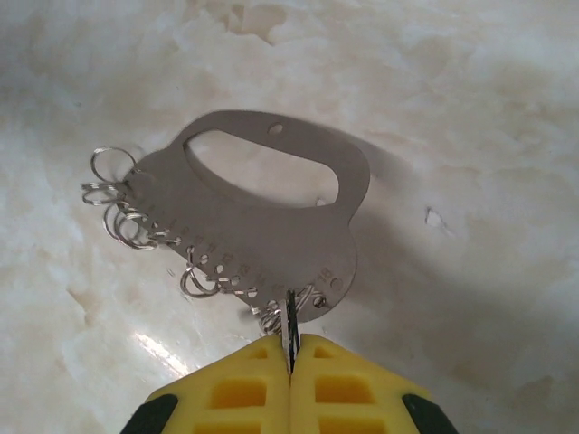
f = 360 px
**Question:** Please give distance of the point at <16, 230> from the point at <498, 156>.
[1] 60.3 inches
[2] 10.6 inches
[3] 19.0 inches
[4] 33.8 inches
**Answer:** [2] 10.6 inches

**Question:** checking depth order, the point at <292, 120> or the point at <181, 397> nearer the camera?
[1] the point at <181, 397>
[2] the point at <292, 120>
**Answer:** [1] the point at <181, 397>

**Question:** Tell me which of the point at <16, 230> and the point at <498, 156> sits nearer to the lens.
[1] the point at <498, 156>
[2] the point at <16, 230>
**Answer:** [1] the point at <498, 156>

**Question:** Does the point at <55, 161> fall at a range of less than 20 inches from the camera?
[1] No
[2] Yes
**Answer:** [2] Yes

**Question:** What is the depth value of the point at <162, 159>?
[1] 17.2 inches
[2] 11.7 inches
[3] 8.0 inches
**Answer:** [3] 8.0 inches

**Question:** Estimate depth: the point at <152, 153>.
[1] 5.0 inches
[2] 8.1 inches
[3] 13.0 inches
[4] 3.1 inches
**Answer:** [2] 8.1 inches

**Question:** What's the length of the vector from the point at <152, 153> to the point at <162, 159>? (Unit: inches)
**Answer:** 0.4 inches.

